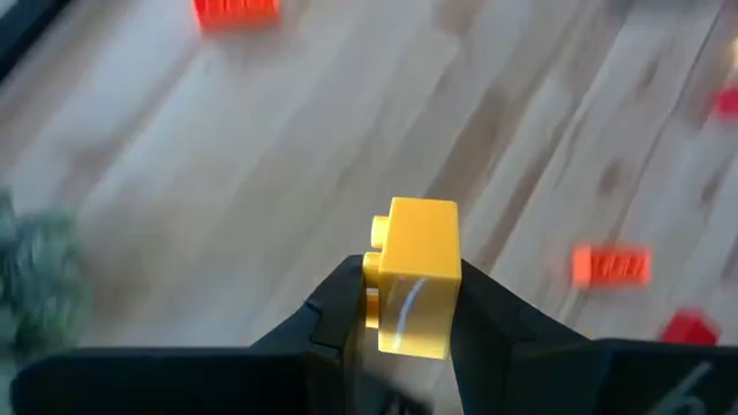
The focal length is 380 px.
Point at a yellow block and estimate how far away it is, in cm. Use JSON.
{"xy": [413, 271], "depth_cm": 8.7}
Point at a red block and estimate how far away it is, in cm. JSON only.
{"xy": [693, 329], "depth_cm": 35.1}
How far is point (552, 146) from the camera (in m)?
0.362
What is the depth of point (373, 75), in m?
0.335
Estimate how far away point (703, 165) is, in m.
0.393
